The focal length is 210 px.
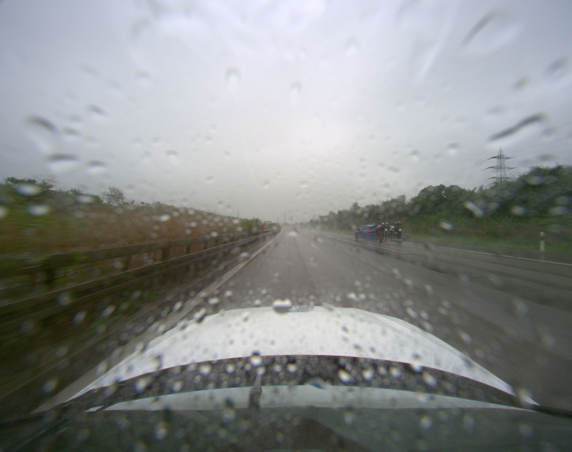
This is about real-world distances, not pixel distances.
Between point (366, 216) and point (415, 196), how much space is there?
21294mm

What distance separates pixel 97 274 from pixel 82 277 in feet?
0.60

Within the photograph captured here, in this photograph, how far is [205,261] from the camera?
8.45 metres

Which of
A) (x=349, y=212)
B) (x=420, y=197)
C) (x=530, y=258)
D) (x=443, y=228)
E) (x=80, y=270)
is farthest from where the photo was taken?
(x=349, y=212)

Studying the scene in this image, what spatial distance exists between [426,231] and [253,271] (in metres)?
26.7

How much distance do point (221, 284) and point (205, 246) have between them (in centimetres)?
312

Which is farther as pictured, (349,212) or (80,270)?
(349,212)

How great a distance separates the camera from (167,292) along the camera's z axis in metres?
4.62

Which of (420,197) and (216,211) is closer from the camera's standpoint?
(216,211)

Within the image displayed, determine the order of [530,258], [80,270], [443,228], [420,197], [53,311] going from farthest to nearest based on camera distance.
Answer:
[420,197] → [443,228] → [530,258] → [80,270] → [53,311]

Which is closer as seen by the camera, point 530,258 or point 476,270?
point 476,270

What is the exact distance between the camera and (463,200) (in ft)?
80.0

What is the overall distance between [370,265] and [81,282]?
312 inches

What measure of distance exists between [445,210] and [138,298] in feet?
107

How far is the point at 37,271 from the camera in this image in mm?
2577

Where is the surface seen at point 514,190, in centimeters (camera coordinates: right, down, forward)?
(1973, -300, 1876)

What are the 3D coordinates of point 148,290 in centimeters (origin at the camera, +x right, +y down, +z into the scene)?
(-306, 142, 464)

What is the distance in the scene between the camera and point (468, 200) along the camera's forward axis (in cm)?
2341

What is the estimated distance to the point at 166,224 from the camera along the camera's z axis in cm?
566

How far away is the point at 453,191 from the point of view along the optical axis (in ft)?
85.2

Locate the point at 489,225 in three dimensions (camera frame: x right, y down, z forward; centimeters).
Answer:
(1792, 6, 1919)

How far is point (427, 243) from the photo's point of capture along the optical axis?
1426 cm

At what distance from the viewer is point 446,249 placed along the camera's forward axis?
12312 mm
